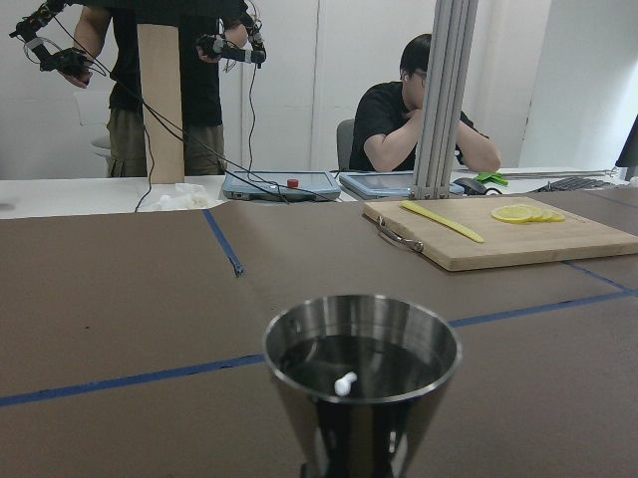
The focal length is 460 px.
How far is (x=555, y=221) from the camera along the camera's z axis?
27.34 inches

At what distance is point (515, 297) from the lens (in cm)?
48.5

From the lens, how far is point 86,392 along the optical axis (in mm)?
309

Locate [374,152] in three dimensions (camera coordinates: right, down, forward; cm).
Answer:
(18.5, -30.0, 156.3)

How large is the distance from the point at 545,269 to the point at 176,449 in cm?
46.9

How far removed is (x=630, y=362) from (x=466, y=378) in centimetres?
15.1

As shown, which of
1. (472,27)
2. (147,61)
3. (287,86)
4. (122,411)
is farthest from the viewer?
(287,86)

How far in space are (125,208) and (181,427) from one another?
84.2 cm

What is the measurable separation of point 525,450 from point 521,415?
0.033m

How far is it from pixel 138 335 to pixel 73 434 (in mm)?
111

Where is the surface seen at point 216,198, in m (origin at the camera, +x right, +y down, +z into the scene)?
(-0.254, -0.107, 1.149)

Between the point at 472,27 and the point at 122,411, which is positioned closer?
the point at 122,411

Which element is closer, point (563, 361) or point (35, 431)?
point (35, 431)

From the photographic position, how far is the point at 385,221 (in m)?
0.664

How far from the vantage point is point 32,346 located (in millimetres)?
355

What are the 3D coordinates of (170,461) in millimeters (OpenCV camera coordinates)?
(-83, 123, 259)

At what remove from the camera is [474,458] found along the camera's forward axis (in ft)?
0.897

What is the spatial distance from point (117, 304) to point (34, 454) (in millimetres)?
179

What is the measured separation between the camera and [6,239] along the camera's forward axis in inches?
21.70

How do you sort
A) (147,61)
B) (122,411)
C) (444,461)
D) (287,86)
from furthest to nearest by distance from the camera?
1. (287,86)
2. (147,61)
3. (122,411)
4. (444,461)

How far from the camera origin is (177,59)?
1179mm

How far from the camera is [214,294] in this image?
1.481ft

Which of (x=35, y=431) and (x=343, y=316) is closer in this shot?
(x=343, y=316)
